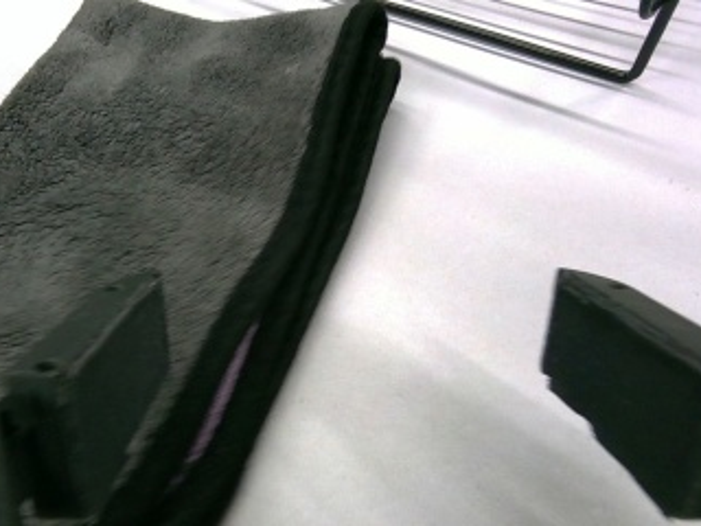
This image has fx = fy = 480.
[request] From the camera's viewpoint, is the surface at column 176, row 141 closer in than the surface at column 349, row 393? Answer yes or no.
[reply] No
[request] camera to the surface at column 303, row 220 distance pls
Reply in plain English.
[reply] Around 5.2 inches.
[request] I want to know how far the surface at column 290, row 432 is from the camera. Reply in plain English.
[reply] The camera is 5.0 inches from the surface at column 290, row 432.
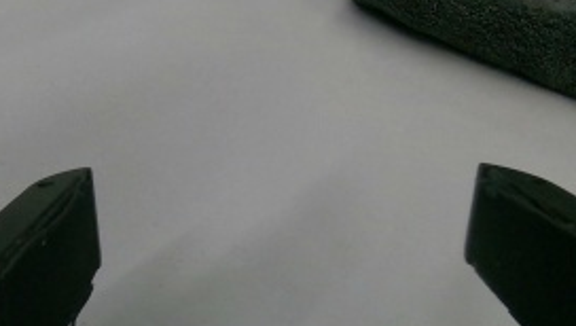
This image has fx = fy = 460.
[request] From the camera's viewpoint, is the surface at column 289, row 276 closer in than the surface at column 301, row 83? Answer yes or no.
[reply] Yes
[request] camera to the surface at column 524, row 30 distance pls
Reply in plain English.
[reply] Around 7.5 inches.
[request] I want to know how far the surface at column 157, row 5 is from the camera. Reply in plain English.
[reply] The camera is 7.4 inches from the surface at column 157, row 5.
